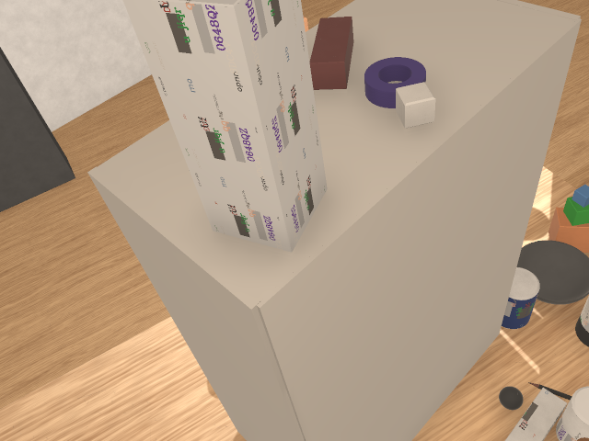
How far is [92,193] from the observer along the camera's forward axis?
274.3 cm

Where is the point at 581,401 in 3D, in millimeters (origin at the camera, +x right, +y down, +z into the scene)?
(438, 276, 826)

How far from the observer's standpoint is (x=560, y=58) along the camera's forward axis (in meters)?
0.58

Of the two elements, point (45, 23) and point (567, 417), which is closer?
point (567, 417)

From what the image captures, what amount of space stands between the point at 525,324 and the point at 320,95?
730 millimetres

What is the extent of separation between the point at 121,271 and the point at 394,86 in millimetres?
2068

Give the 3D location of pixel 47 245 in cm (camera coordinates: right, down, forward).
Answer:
(-116.0, 11.9, 253.6)

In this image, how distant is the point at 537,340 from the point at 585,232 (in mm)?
252

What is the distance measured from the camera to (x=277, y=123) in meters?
0.34

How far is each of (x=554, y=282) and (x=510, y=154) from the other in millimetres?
605

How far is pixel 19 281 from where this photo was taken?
2.41 meters

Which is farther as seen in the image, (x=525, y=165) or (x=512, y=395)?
(x=512, y=395)

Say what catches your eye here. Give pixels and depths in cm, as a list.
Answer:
- ball [511,398]: 92.7 cm

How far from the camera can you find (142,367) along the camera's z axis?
111.6 centimetres

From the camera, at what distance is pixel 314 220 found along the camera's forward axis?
43.4 cm

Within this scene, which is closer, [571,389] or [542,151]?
[542,151]

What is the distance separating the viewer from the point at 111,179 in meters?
0.51

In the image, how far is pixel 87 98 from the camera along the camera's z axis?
3225 mm
